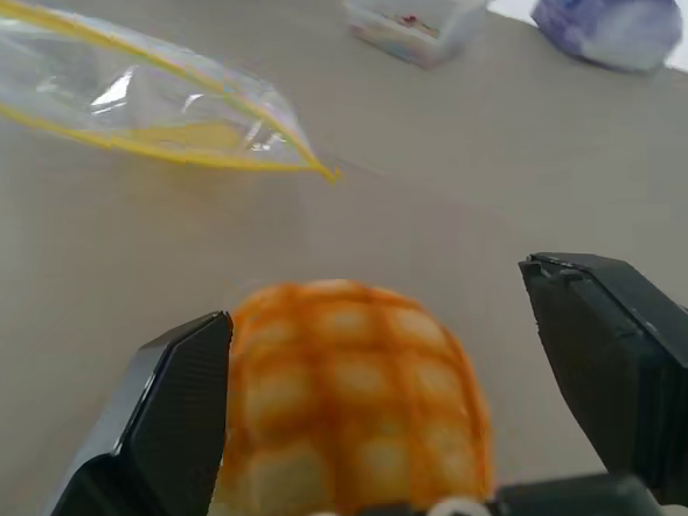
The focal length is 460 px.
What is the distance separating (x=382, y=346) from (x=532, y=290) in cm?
3.7

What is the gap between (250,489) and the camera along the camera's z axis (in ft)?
0.31

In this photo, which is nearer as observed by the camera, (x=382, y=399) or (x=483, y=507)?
(x=483, y=507)

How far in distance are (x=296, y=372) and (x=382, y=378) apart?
20mm

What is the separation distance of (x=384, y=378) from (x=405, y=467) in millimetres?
20

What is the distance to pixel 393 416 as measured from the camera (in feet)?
0.33

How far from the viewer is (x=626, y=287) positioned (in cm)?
7.3

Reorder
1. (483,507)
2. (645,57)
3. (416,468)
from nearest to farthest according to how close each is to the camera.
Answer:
1. (483,507)
2. (416,468)
3. (645,57)

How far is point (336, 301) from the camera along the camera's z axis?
0.12 metres

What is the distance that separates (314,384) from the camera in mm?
105

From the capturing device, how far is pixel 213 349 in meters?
0.09

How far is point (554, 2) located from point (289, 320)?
1.629 feet

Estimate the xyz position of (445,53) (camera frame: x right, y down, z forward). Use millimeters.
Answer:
(83, -167, 377)

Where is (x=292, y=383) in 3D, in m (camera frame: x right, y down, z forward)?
(-0.012, 0.029, 0.106)

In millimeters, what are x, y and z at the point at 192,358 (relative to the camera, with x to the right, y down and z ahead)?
(-28, 19, 84)

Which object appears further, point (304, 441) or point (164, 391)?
point (304, 441)

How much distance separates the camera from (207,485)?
7.9 centimetres

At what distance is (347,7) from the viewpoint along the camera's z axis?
389 mm

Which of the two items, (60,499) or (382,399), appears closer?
(60,499)

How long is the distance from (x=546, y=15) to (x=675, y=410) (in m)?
0.51

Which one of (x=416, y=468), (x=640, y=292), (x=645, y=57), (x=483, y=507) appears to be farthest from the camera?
(x=645, y=57)

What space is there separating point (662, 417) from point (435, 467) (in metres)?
0.05

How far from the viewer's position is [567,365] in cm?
8.2
